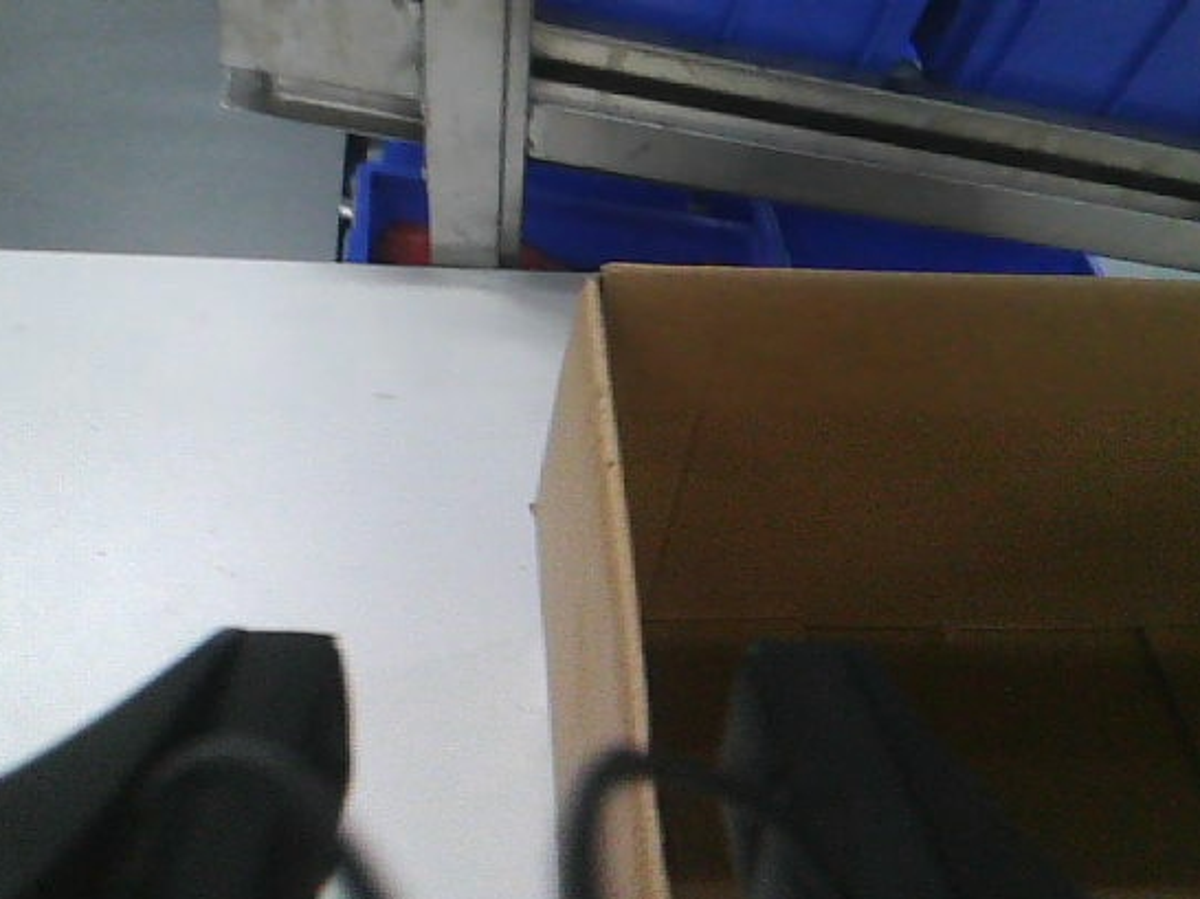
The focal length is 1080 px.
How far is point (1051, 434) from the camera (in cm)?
43.5
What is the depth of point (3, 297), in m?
0.684
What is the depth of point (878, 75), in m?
0.701
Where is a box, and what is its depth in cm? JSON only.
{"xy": [970, 473], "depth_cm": 45.2}
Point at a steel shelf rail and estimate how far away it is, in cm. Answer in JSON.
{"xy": [495, 86], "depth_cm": 67.0}
